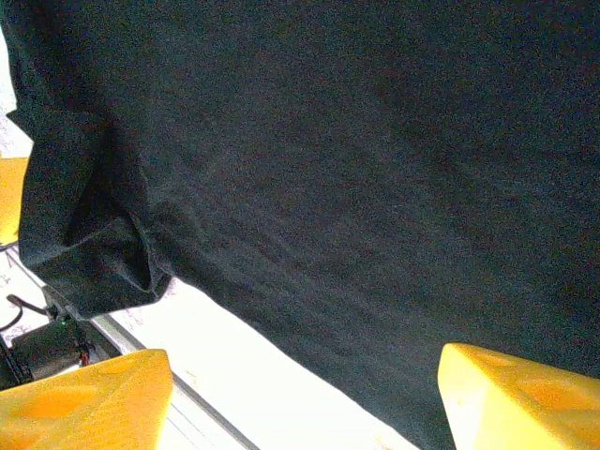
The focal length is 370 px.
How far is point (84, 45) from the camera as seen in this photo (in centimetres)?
22.9

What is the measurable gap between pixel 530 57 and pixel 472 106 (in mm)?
17

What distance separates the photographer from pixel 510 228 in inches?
4.14

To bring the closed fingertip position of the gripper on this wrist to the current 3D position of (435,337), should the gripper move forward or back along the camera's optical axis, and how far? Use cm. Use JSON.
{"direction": "forward", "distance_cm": 3.9}

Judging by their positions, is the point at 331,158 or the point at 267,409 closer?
the point at 331,158

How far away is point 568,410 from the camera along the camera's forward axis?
6.3 cm

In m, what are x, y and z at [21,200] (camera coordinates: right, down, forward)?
(-0.168, -0.015, 0.217)

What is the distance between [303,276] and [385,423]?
0.07 meters

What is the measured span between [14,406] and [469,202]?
0.388 feet

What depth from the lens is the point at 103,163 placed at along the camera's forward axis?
10.09 inches

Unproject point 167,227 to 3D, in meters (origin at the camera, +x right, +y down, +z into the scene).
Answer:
(-0.085, 0.001, 0.231)

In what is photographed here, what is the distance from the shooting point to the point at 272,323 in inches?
7.60

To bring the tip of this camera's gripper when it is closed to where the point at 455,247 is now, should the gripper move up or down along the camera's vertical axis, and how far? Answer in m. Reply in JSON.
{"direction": "up", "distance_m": 0.028}

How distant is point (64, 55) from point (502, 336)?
0.961 feet

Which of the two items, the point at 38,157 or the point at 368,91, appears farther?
the point at 38,157

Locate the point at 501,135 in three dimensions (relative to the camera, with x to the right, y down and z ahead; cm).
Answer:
(5.5, -2.5, 9.9)

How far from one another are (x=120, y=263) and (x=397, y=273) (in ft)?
0.70

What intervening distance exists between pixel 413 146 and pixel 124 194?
0.689 ft

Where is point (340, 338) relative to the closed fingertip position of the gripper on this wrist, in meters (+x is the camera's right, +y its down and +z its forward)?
(0.017, 0.016, 0.072)

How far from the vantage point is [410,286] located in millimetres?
133

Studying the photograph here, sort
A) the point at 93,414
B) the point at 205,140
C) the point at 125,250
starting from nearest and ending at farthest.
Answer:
the point at 93,414 → the point at 205,140 → the point at 125,250

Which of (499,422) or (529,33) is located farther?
(529,33)

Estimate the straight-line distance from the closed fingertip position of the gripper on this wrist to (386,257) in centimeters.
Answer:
5.8

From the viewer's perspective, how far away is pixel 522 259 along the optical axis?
10.6 cm

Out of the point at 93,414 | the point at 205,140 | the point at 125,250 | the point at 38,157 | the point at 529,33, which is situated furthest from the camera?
the point at 125,250

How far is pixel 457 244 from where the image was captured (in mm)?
117

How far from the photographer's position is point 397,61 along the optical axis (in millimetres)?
111
